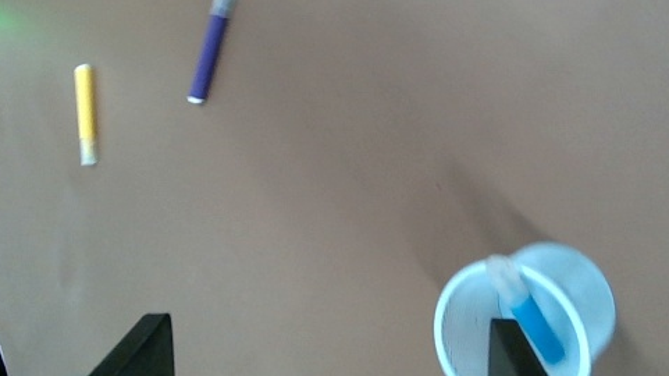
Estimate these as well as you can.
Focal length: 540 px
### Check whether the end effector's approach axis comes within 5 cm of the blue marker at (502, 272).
No

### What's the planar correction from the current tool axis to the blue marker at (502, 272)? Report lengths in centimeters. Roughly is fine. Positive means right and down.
8, 3

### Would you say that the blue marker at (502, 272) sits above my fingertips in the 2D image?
Yes

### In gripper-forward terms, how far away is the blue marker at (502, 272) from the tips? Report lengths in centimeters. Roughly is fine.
12

